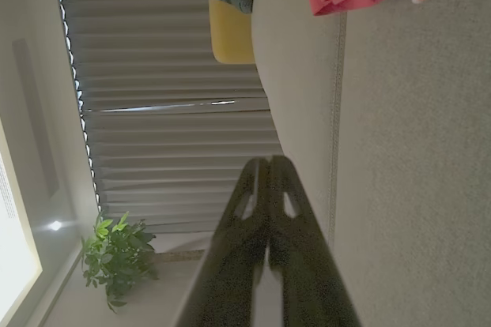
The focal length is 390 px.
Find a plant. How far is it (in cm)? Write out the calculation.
Position in the image: (118, 251)
Opposite edges: (86, 282), (146, 232)
Apparent span = √((146 - 86)² + (282 - 232)²) = 78 px
Real span ≈ 71.4 cm
Distance from the camera = focal length · real span / apparent span = 390 · 71.4 / 78 = 357.0 cm
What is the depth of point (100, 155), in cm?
410.7
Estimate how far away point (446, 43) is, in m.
0.20
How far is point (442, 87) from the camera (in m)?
0.20
